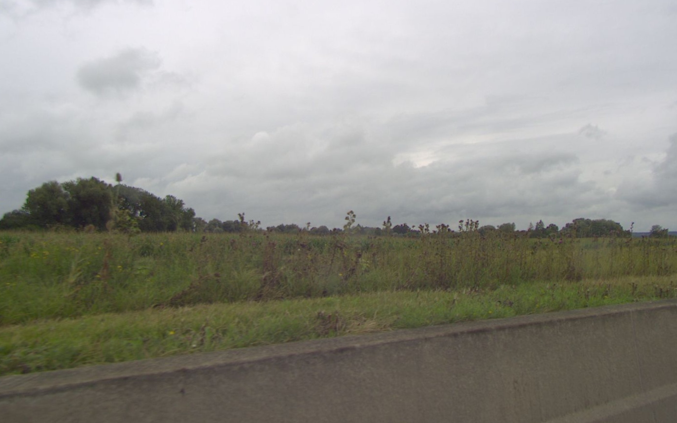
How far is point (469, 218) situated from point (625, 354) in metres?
3.56

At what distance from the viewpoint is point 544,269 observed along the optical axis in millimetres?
6239

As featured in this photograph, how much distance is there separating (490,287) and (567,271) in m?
2.08

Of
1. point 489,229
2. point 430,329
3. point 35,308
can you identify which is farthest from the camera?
point 489,229

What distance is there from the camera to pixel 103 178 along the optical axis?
3565 mm

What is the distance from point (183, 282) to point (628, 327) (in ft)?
11.3

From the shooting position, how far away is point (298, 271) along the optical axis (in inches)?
171

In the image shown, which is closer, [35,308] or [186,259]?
[35,308]

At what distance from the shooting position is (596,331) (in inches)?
139

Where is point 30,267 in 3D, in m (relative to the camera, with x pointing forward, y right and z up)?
(3.75, -2.52, -0.44)

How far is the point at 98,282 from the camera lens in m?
3.51

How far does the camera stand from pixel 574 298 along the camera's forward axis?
3.92 m

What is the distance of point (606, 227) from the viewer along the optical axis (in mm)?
7111

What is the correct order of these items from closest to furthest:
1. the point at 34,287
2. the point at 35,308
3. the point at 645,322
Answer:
the point at 35,308 < the point at 34,287 < the point at 645,322

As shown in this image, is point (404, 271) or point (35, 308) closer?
point (35, 308)

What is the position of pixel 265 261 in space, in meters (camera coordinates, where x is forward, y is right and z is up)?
(4.19, -0.66, -0.43)

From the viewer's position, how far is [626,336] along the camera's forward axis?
12.2 feet

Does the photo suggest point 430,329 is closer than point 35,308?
Yes

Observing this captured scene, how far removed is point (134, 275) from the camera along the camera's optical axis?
3978 millimetres

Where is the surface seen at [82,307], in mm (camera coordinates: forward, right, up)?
(3135, -1741, -627)

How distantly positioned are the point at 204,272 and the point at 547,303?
260cm

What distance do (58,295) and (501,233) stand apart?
6297 mm

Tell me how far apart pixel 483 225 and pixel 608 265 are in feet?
6.05
